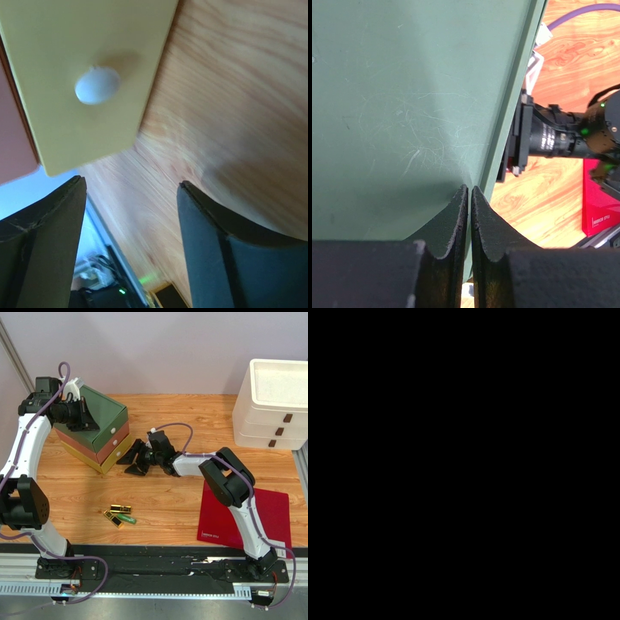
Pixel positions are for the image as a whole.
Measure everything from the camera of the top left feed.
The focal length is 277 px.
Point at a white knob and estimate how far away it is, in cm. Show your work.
Position in the image: (97, 84)
Opposite edges: (80, 101), (114, 69)
Apparent size = sqrt((114 - 80)^2 + (101 - 69)^2) = 47 px
Real size: about 2.2 cm
Depth = focal length * real size / apparent size = 277 * 2.2 / 47 = 13.0 cm
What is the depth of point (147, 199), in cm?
24.9
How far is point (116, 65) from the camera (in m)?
0.131
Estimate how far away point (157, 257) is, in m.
0.281
